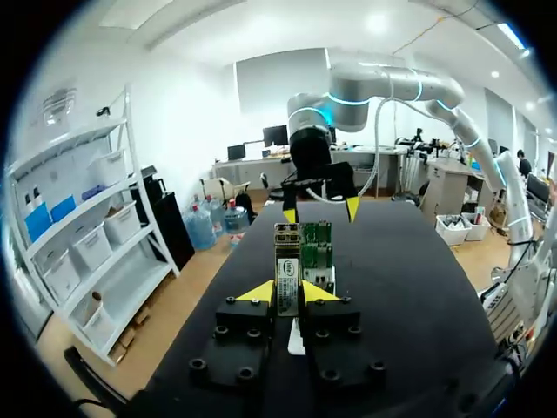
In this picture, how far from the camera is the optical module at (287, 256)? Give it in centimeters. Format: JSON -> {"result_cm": 10.5}
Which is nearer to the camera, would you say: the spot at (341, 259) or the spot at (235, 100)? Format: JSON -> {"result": "spot at (341, 259)"}
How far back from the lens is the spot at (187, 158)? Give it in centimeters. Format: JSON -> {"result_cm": 214.7}
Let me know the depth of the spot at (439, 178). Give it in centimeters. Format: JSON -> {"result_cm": 142.4}
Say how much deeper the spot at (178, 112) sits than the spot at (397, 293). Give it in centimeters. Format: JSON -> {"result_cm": 151.2}
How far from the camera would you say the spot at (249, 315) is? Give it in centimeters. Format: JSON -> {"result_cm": 7.1}
